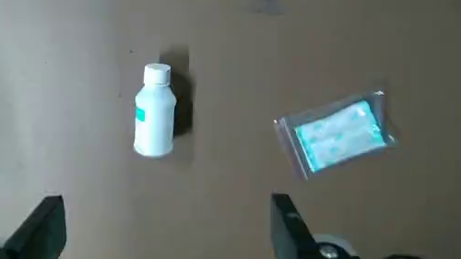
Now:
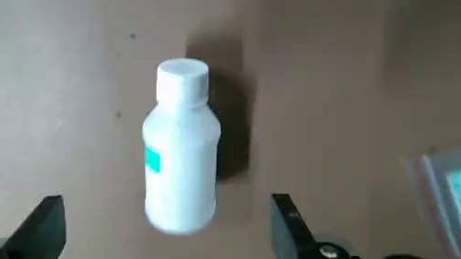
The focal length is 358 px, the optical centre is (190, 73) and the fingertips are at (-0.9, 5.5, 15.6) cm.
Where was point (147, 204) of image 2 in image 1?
[134, 142]
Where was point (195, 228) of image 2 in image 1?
[162, 154]
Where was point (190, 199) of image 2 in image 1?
[159, 137]
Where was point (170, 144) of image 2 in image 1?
[150, 105]
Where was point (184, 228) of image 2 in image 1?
[155, 153]
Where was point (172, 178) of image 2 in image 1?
[150, 124]
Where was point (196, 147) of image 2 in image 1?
[164, 108]
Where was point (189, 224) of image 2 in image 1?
[158, 151]
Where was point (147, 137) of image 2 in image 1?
[138, 103]
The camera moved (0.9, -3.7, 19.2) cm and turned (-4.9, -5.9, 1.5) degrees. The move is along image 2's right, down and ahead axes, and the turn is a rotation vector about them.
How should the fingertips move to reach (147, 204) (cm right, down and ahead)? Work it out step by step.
In image 1: (134, 142)
Lens distortion: small
Corrected for the turn = (134, 142) rotated by (4.9, 5.9, -1.5) degrees = (173, 111)
Disparity in y = 111 - 204 = -93 px
Pixels from centre = 111 - 73 = 38 px
Depth = (focal length * move down - pixels from centre * move ahead) / disparity = (358 * (-3.7) - 38 * 19.2) / (-93) = (-1324.6 - 729.6) / (-93) = -2054.2 / (-93) = 22.1 cm
Right of the camera = (x - centre x) * depth / focal length = (147 - 190) * 22.1 / 358 = -2.7 cm
Down from the camera = (y - centre y) * depth / focal length = (204 - 73) * 22.1 / 358 = 8.1 cm
Offset = (right, down, depth) - fingertips = (-2.7, 8.1, 22.1) - (-0.9, 5.5, 15.6) = (-1.8, 2.6, 6.5) cm
Between the fingers? no
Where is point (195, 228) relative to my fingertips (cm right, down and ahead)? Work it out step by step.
In image 1: (162, 154)
Lens distortion: small
Corrected for the turn = (162, 154) rotated by (4.9, 5.9, -1.5) degrees = (201, 122)
Disparity in y = 122 - 228 = -106 px
Pixels from centre = 122 - 73 = 49 px
Depth = (focal length * move down - pixels from centre * move ahead) / disparity = (358 * (-3.7) - 49 * 19.2) / (-106) = (-1324.6 - 940.8) / (-106) = -2265.4 / (-106) = 21.4 cm
Right of the camera = (x - centre x) * depth / focal length = (195 - 190) * 21.4 / 358 = 0.3 cm
Down from the camera = (y - centre y) * depth / focal length = (228 - 73) * 21.4 / 358 = 9.3 cm
Offset = (right, down, depth) - fingertips = (0.3, 9.3, 21.4) - (-0.9, 5.5, 15.6) = (1.2, 3.8, 5.8) cm
Between the fingers? no
